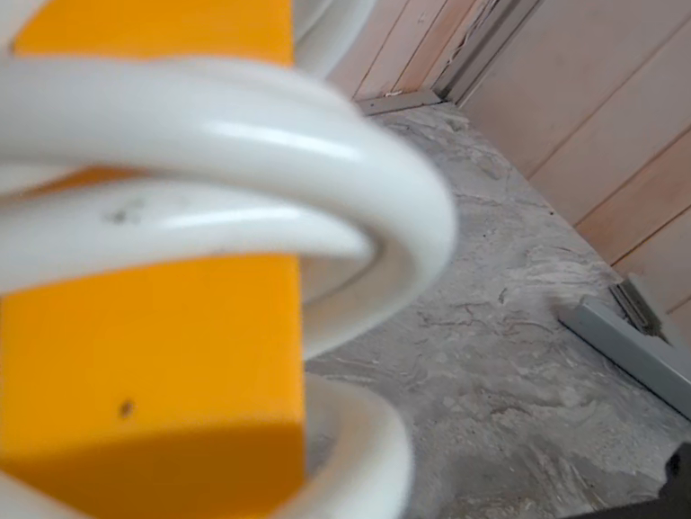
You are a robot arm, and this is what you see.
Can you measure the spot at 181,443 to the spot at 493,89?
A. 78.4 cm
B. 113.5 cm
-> A.
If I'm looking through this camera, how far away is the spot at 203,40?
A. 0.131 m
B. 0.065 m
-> B.
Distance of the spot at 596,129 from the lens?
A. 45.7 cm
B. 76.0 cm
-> B.
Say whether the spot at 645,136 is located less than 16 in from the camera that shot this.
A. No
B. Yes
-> A.
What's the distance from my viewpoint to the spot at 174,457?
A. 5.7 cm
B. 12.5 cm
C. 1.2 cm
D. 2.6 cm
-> A.
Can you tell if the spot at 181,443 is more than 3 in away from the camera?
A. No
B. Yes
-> A.
